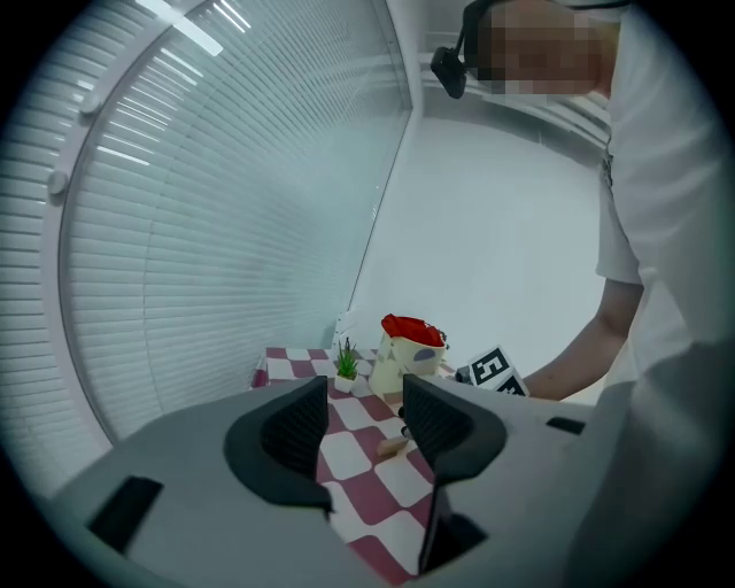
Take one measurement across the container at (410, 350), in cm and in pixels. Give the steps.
Physical size ≈ 16.1 cm
Edge pixels: (377, 358), (438, 370)
Apparent size = √((438 − 377)² + (370 − 358)²) = 62 px
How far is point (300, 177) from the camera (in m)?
0.439
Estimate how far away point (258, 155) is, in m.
0.299
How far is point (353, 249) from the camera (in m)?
0.893
